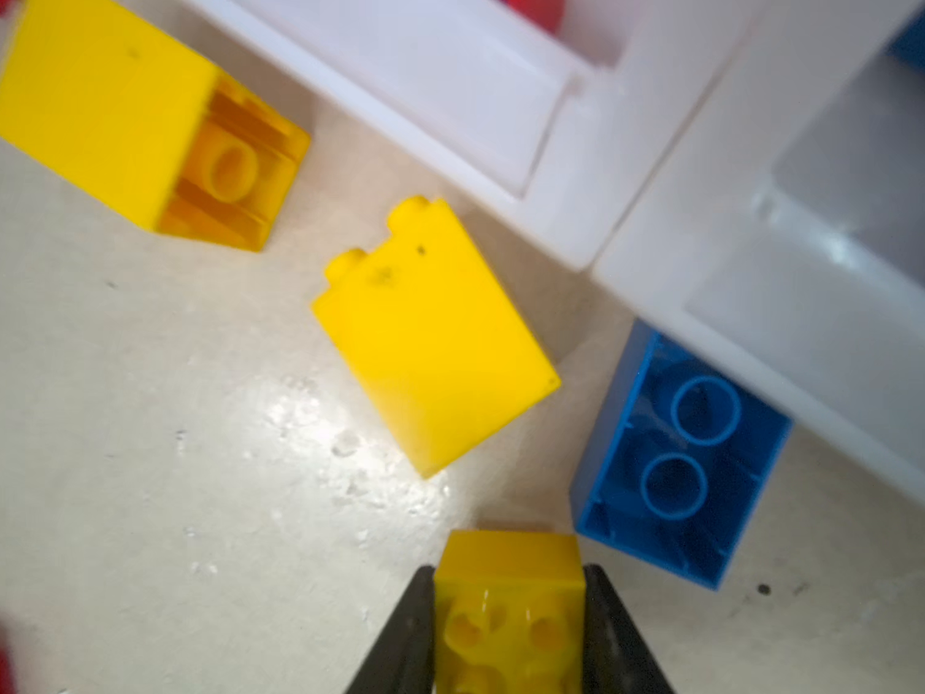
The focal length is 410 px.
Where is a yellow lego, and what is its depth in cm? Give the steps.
Pixel: (117, 108)
Endpoints: (97, 198), (189, 50)
Size in pixels = √((189 − 97)² + (198 − 50)²) = 174 px
True size ≈ 3.2 cm
Depth = focal length × true size / size in pixels = 410 × 3.2 / 174 = 7.5 cm
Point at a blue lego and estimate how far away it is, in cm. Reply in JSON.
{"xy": [660, 478], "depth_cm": 9.4}
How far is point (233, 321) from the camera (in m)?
0.113
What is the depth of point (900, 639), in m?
0.109
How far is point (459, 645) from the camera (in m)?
0.083
